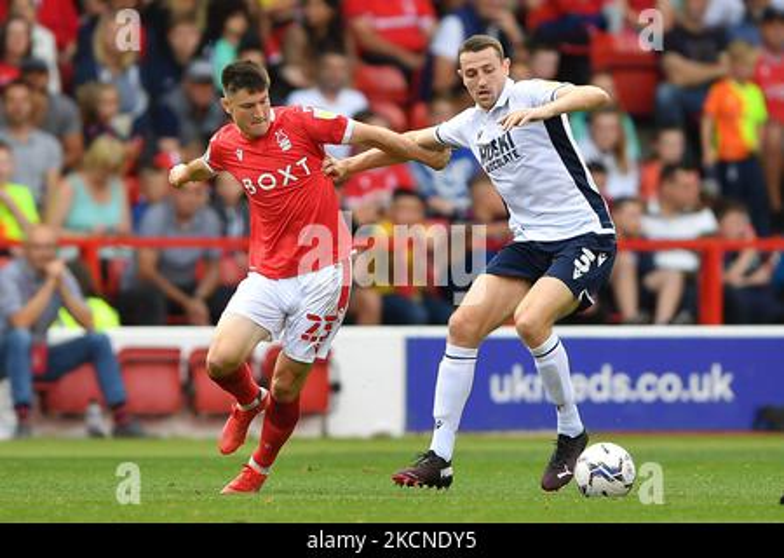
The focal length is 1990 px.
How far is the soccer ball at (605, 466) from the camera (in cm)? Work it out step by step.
Opposite edges: (574, 470), (636, 470)
Real size ≈ 33.0 cm
Size in the image = 636 − 574 = 62 px
Depth = focal length × real size ÷ size in the image = 1990 × 33.0 ÷ 62 = 1059.2 cm
